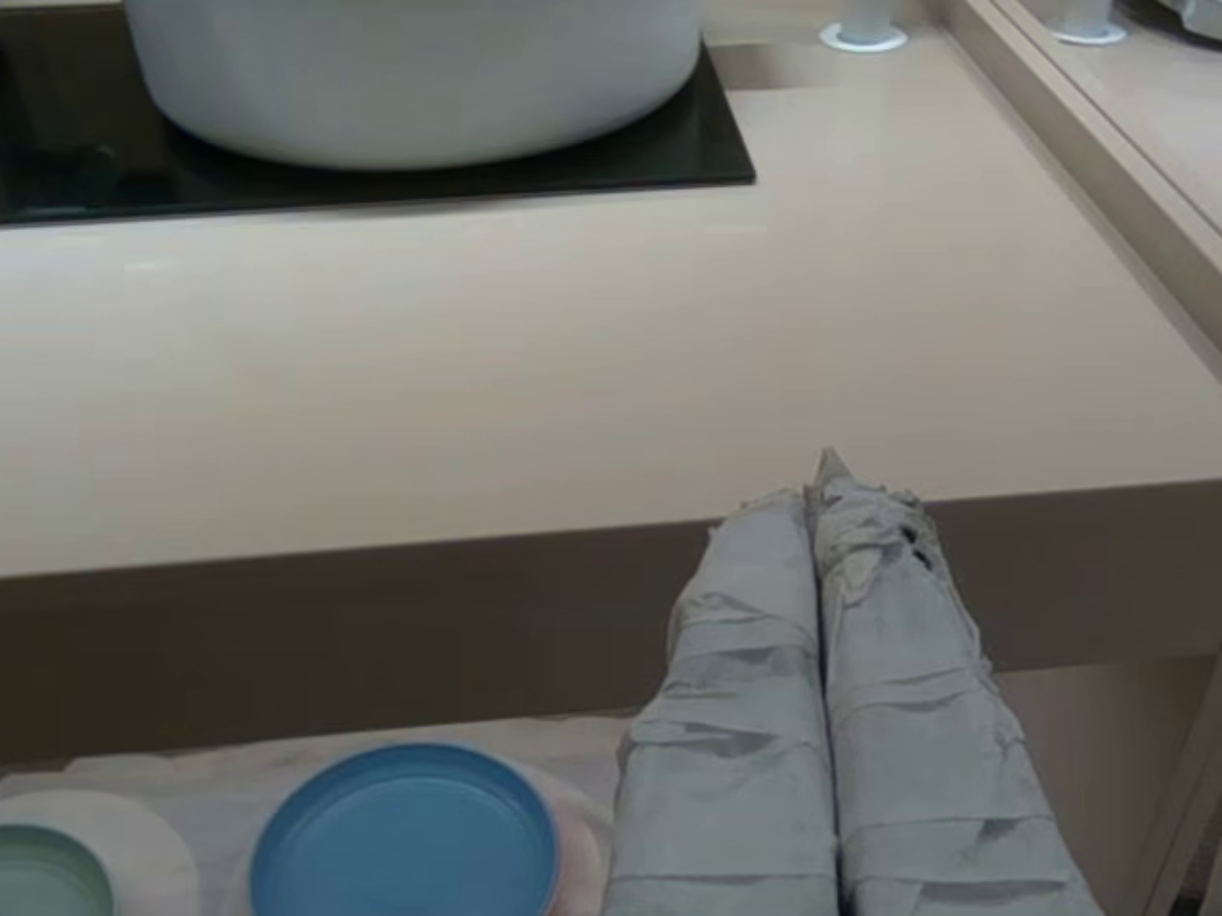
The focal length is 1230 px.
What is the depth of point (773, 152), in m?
0.639
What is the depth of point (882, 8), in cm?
75.5
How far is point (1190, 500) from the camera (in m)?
0.433
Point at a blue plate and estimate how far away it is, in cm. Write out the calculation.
Location: (404, 872)
Edge pixels: (252, 910), (555, 834)
Span in pixels = sqrt((555 - 252)**2 + (910 - 834)**2) = 312 px
Physical span ~ 18.8 cm
Depth = focal length * physical span / span in pixels = 1230 * 18.8 / 312 = 74.1 cm
